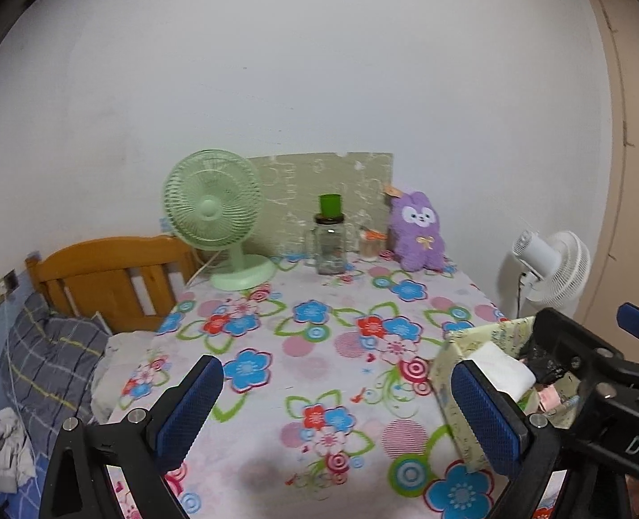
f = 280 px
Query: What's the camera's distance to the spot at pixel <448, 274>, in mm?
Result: The camera is 646mm from the spot at pixel <448, 274>.
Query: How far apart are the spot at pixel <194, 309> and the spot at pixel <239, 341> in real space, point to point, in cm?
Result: About 17.2cm apart.
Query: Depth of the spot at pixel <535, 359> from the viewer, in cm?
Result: Somewhere near 25.3cm.
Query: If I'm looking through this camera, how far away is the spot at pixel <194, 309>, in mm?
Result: Estimated at 562mm.
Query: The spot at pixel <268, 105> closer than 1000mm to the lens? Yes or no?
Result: Yes
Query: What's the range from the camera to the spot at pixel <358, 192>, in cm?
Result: Approximately 74.5cm.
